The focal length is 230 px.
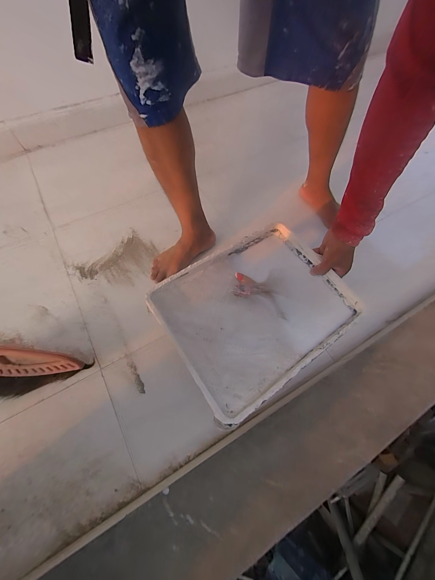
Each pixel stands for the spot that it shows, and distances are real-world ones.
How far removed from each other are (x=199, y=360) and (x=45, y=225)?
703mm

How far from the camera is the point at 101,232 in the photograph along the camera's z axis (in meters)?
0.740

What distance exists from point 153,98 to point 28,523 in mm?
803

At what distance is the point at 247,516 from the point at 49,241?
2.753 ft

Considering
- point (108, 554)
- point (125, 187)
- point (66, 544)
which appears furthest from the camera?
point (125, 187)

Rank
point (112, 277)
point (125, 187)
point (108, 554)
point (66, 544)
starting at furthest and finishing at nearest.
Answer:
point (125, 187) > point (112, 277) > point (66, 544) > point (108, 554)

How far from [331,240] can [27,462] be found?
2.482 feet

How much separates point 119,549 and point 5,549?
0.856ft

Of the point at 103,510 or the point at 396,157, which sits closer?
the point at 396,157

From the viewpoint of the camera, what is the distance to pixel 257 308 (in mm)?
471

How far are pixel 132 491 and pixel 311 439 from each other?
0.359 meters

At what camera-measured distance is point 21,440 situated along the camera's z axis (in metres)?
0.477

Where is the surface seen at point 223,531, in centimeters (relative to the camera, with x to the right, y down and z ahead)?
(0.9, 36.8, 35.1)

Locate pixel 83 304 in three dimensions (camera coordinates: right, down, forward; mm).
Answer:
(-361, 38, 621)

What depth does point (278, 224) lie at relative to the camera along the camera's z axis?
54.3 centimetres

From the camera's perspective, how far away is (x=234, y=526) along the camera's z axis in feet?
1.161

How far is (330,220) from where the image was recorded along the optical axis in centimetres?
77.3

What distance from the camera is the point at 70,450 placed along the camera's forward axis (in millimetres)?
477

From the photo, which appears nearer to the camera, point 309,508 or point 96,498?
point 309,508

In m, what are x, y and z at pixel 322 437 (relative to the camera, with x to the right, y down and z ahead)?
(0.188, 0.265, 0.414)

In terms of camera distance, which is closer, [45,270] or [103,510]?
[103,510]

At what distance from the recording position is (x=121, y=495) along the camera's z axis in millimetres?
448

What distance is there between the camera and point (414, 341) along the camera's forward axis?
528 millimetres
